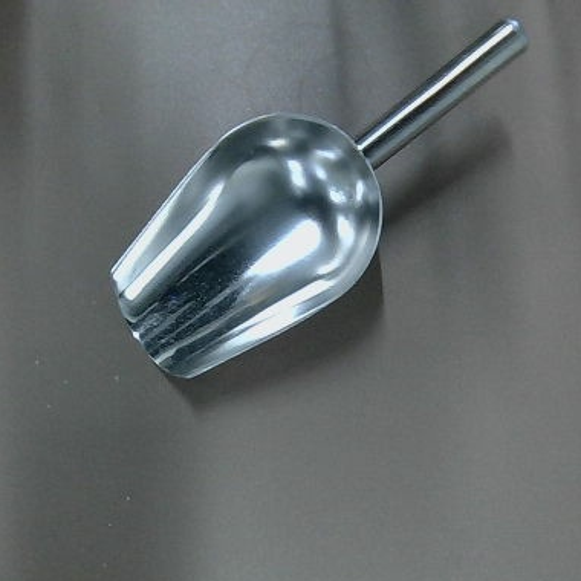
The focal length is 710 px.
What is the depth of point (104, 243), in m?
0.378
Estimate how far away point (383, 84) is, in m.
0.382
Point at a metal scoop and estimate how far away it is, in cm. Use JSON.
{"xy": [266, 233], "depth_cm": 34.8}
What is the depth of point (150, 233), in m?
0.352
